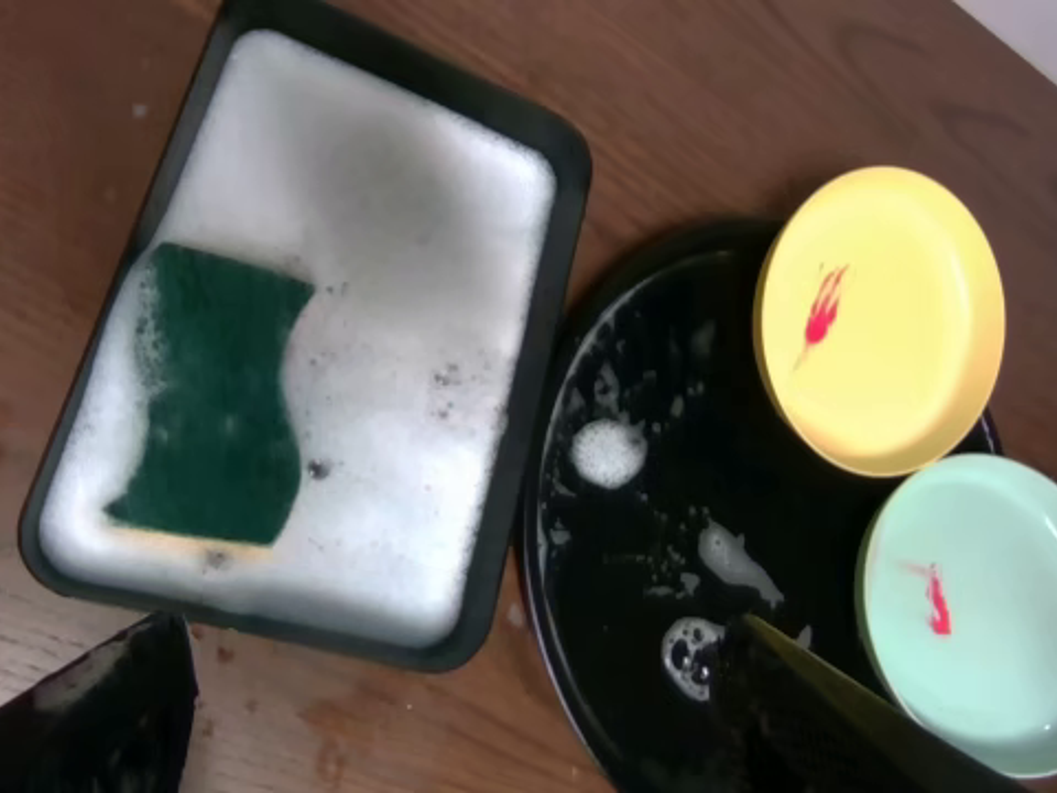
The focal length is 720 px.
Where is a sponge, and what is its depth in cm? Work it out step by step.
Pixel: (214, 419)
Endpoints: (196, 535), (242, 264)
Span in pixels = √((242 − 196)² + (535 − 264)²) = 275 px
Actual span ≈ 11.2 cm
Depth = focal length × actual span ÷ span in pixels = 720 × 11.2 ÷ 275 = 29.3 cm
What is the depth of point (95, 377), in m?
0.276
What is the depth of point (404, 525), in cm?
32.9
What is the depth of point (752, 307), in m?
0.428
